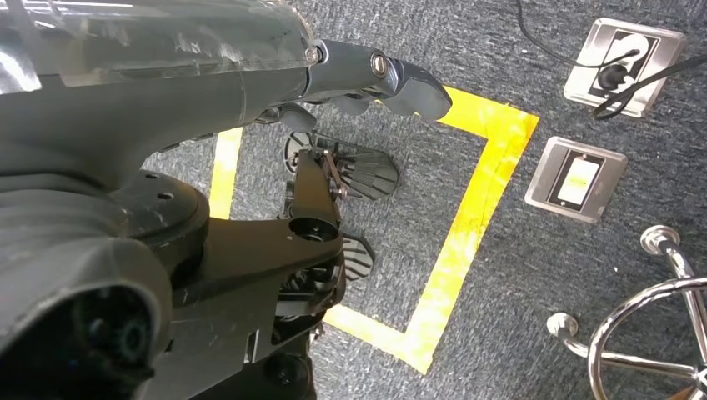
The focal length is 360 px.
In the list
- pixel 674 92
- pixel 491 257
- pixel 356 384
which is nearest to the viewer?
pixel 674 92

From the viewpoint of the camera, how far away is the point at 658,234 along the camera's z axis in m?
0.522

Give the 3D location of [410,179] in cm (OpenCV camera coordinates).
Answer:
(10.0, -3.1, 64.1)

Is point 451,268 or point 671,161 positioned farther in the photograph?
point 451,268

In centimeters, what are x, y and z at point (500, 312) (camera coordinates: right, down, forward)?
(26.5, 20.8, 64.8)

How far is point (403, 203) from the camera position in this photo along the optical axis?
0.658 m

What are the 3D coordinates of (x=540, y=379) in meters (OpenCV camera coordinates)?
(0.342, 0.336, 0.654)

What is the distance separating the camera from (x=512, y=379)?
673 millimetres

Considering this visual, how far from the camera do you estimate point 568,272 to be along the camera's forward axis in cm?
58.9

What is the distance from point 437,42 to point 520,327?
0.512m

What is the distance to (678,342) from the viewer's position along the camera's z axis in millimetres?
562

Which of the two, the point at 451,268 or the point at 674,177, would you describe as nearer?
the point at 674,177

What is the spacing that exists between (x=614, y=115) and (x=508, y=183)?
17.0cm

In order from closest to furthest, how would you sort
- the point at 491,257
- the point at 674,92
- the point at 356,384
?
the point at 674,92 → the point at 491,257 → the point at 356,384

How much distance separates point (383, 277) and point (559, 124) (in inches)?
16.02

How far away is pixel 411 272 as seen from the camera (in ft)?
2.262

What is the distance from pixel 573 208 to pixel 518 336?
254 millimetres

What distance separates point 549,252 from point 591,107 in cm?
23.6

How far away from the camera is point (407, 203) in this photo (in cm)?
65.6

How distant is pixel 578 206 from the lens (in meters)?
0.558

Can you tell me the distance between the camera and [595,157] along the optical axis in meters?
0.533

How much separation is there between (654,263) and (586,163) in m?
0.186
